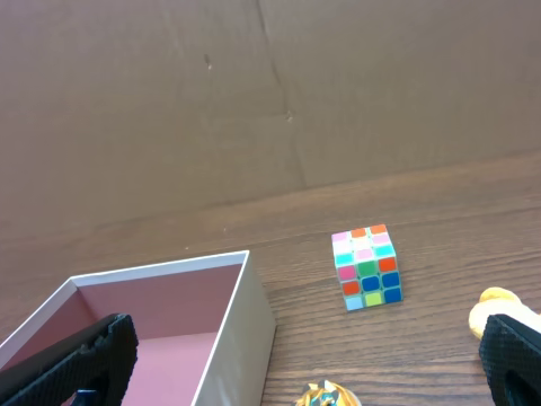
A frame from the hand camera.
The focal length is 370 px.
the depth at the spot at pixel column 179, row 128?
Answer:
Roughly 62.3cm
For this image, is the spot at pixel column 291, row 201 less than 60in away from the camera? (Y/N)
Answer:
Y
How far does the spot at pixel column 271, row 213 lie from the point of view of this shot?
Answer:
Roughly 59.7cm
